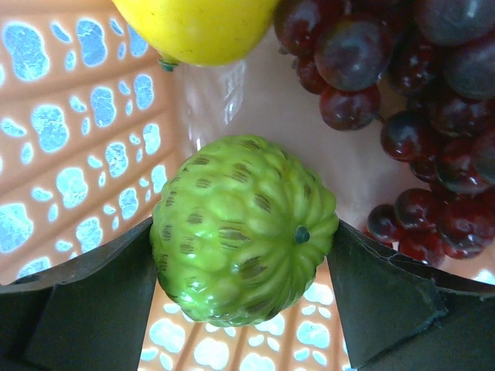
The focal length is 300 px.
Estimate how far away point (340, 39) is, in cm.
7.4
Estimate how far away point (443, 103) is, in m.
0.087
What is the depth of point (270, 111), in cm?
14.6
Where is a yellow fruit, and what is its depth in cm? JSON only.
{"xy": [197, 26], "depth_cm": 7.9}
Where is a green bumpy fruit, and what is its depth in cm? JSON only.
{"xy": [241, 259], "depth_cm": 10.1}
